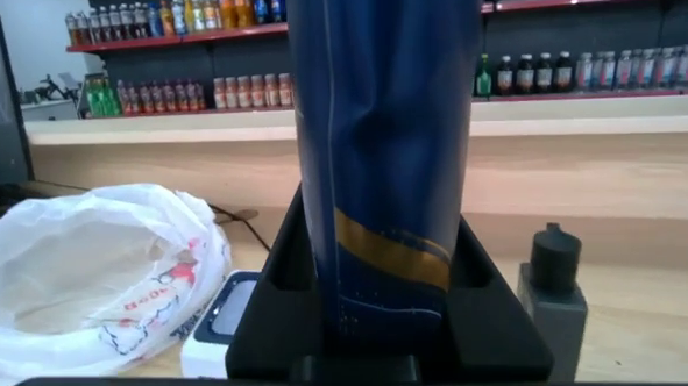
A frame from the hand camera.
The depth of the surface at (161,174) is 76.4 centimetres.
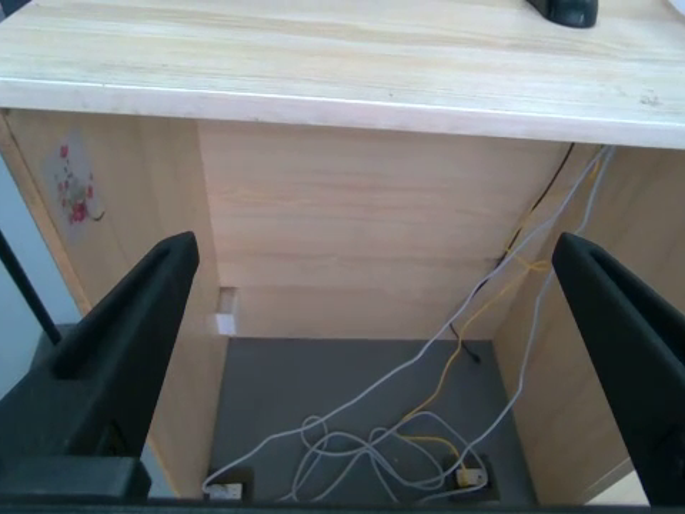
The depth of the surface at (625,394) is 10.0 centimetres.
